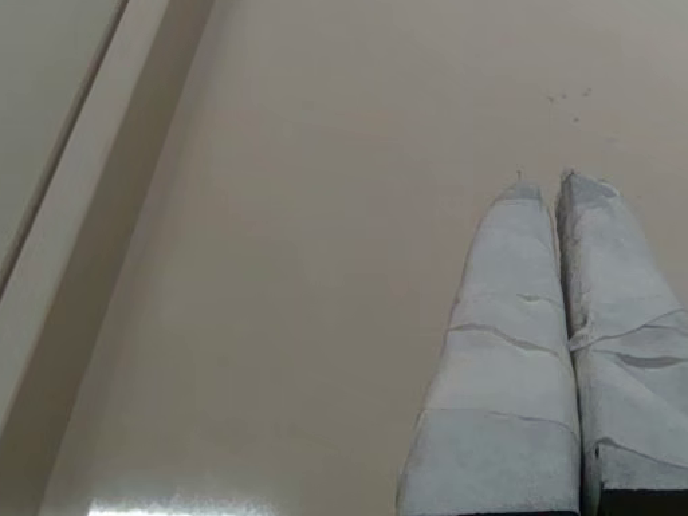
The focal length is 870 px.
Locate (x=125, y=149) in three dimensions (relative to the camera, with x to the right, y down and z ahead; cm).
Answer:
(-7.0, -3.6, 29.9)

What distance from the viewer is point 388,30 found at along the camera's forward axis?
0.340 meters

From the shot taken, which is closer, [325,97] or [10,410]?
[10,410]

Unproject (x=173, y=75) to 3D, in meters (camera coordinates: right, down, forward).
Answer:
(-0.061, -0.067, 0.333)

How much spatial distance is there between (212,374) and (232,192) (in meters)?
0.070

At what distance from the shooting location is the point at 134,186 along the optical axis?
0.304 m

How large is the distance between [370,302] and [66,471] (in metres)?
0.097

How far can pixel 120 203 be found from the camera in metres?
0.294

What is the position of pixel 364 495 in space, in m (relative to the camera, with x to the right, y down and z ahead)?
(0.006, 0.063, 0.232)

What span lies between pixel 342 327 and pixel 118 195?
87mm

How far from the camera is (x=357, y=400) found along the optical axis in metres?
0.249

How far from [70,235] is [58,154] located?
0.035 m

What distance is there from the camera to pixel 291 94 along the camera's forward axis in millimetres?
328

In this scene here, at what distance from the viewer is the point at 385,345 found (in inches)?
10.14

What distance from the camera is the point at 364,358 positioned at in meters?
0.257

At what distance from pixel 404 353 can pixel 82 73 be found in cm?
15.4

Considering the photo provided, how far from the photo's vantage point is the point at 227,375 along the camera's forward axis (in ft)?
0.857

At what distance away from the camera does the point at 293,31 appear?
13.78 inches

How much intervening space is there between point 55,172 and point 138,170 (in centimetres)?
2.8
